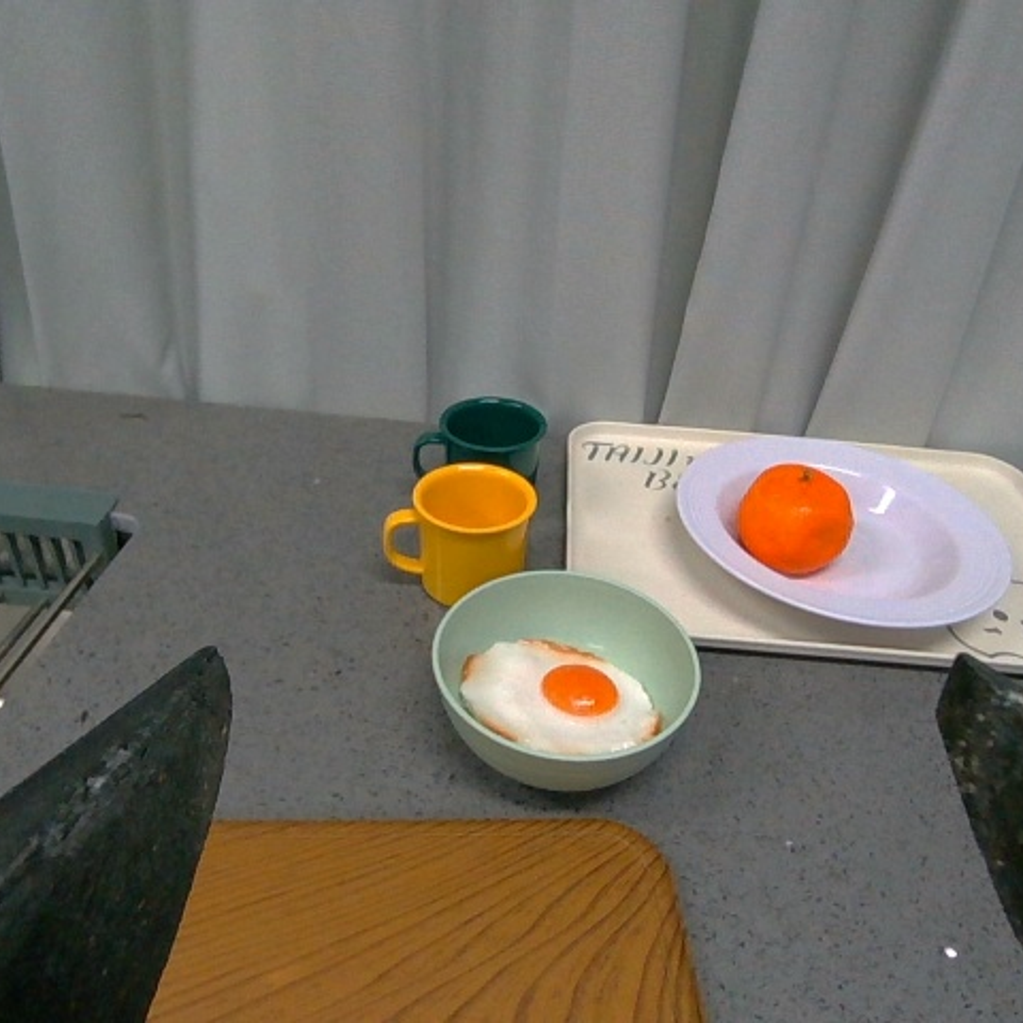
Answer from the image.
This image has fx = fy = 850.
width (the orange @ 796,521) (cm) ... 7
